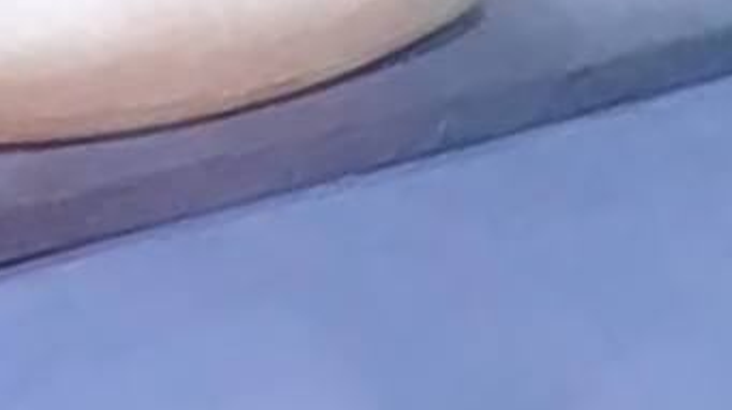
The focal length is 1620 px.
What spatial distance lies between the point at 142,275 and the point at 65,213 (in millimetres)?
76

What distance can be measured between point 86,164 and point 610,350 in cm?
34.0

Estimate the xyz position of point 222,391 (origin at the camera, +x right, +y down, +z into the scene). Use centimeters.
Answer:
(-6.5, 8.5, 74.1)

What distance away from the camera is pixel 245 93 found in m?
0.948

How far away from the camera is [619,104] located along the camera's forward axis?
1.008 metres

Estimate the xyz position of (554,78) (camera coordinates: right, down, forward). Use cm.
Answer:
(11.8, -7.9, 100.9)

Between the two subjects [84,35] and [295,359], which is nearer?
[295,359]

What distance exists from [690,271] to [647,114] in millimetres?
235

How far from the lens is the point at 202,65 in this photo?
36.87 inches

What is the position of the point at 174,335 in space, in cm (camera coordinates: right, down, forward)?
(-9.2, 6.3, 78.7)

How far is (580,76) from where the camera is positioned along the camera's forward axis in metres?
1.013

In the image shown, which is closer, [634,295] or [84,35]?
[634,295]

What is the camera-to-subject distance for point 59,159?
920 millimetres

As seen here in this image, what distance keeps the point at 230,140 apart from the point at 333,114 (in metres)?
0.064

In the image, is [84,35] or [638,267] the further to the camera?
[84,35]

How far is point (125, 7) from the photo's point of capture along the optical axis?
0.955m

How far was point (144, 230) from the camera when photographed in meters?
0.913

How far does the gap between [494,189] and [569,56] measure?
0.156 metres

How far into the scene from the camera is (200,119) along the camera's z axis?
94.0 centimetres

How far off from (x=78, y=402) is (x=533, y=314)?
214 mm

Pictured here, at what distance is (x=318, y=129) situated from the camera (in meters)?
0.962
